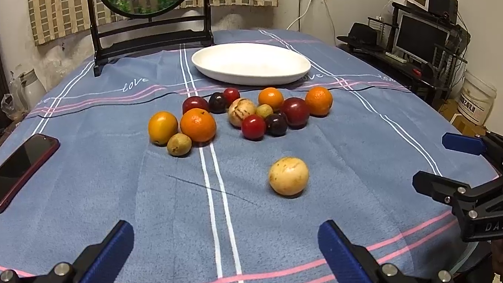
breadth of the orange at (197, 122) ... 4.5 cm
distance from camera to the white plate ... 50.0 cm
